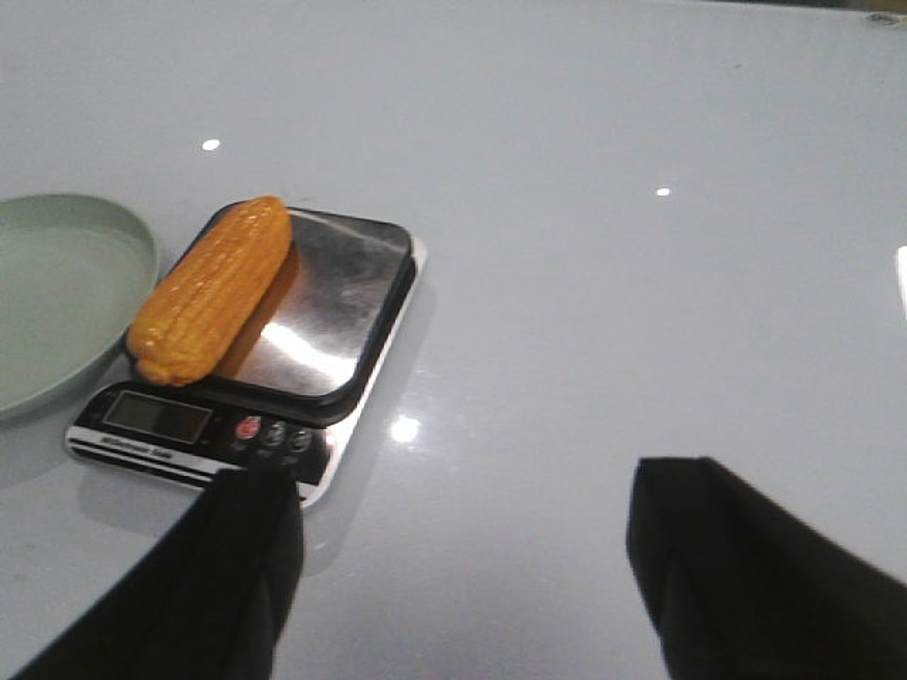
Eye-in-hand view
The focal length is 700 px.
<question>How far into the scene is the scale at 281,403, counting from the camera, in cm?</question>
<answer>37.1 centimetres</answer>
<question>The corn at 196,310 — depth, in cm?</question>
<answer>34.9 centimetres</answer>
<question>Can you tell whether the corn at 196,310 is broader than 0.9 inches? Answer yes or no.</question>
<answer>yes</answer>
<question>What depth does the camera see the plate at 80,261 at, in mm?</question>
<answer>479 millimetres</answer>
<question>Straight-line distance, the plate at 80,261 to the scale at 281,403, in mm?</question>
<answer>213 millimetres</answer>
